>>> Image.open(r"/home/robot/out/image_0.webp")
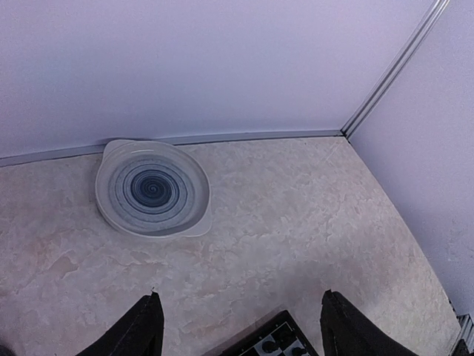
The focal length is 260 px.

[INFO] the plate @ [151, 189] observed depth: 0.402 meters
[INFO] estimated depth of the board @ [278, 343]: 0.310 meters
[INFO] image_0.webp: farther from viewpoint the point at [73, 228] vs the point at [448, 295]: the point at [448, 295]
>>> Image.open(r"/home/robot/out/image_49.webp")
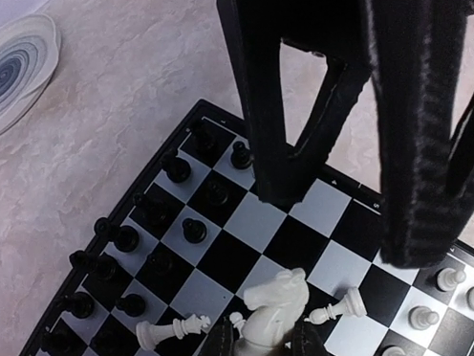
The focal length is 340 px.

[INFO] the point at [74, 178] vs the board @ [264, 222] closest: the board @ [264, 222]
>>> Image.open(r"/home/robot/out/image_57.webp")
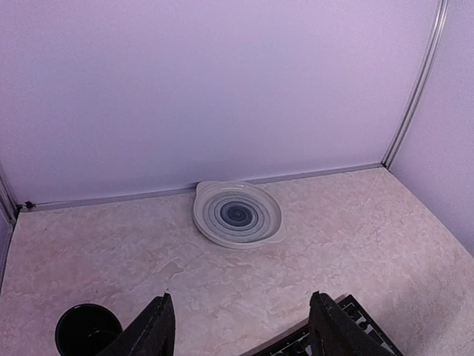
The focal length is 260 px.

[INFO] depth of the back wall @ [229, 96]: 0.528 meters
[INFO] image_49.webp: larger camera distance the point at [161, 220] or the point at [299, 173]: the point at [161, 220]
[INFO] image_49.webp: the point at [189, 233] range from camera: 0.214 meters
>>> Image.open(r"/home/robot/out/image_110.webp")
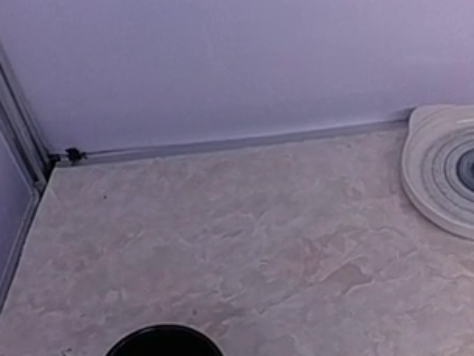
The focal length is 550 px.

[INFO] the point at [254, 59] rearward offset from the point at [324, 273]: 0.112 meters
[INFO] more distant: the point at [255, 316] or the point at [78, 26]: the point at [78, 26]
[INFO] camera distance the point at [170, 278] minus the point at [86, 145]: -0.180 meters
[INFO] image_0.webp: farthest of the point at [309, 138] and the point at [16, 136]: the point at [309, 138]
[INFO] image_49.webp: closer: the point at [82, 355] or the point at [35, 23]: the point at [82, 355]
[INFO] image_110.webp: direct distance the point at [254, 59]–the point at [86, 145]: 0.246 meters
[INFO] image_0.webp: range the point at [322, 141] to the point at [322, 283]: 0.419 meters
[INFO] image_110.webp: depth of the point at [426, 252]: 0.470 meters
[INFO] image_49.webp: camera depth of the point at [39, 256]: 0.253 meters
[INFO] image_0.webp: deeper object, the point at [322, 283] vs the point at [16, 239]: the point at [322, 283]
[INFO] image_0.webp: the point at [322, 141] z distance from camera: 0.706 meters
